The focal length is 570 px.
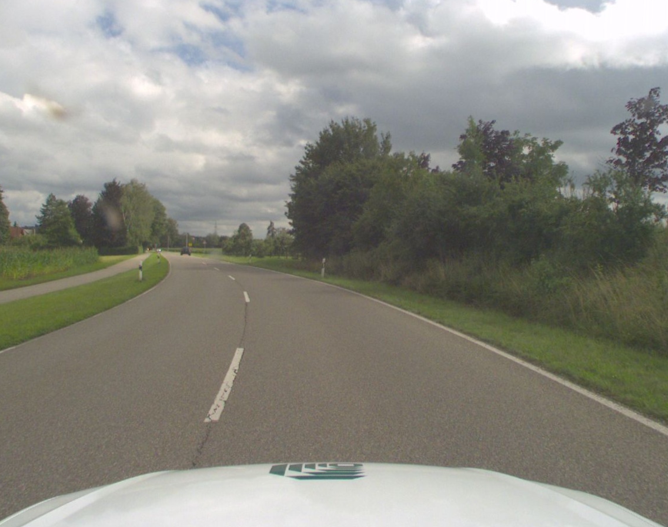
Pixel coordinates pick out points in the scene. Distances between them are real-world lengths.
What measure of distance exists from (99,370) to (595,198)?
1070cm

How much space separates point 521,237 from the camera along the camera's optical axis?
1622 centimetres

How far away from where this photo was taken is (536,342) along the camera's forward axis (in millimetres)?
8991

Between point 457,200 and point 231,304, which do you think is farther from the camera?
point 457,200

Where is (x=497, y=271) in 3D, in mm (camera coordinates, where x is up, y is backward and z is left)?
(-203, -15736, -4425)

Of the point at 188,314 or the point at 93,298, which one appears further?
the point at 93,298

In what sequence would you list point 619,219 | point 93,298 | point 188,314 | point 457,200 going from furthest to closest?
point 457,200
point 93,298
point 188,314
point 619,219

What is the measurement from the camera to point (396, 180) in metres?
28.1

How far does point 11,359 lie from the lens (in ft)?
27.0

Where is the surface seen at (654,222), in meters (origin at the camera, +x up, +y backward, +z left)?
(0.89, -12.76, -6.98)

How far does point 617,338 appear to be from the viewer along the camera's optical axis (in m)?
9.56

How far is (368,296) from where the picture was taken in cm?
1786

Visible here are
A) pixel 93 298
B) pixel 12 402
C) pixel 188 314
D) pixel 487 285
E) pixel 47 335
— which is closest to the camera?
pixel 12 402

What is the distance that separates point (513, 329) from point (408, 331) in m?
2.19

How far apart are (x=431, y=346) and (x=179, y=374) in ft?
12.7

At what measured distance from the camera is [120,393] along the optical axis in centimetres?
619

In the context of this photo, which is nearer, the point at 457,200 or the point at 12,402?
the point at 12,402

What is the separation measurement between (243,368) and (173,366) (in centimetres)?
98

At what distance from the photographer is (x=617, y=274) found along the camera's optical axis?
496 inches

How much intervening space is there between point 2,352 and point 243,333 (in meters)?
3.99

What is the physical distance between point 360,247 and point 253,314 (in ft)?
64.9

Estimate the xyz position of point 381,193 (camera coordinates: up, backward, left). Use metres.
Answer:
(3.60, -29.60, -2.41)

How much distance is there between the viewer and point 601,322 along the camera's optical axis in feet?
34.0
